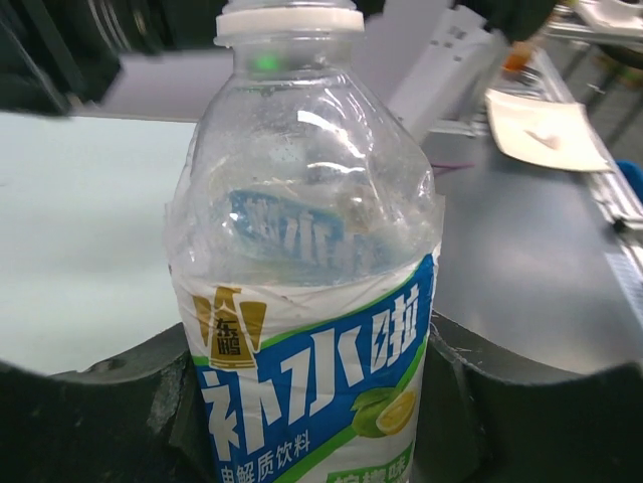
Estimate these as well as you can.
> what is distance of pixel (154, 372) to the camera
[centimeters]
about 6.7cm
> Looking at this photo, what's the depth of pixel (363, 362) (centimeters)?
about 7.9cm
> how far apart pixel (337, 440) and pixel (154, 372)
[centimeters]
about 4.1cm
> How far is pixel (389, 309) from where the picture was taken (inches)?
about 3.1in
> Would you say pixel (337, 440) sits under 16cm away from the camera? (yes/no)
yes
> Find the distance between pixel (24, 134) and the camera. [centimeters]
about 66.7cm
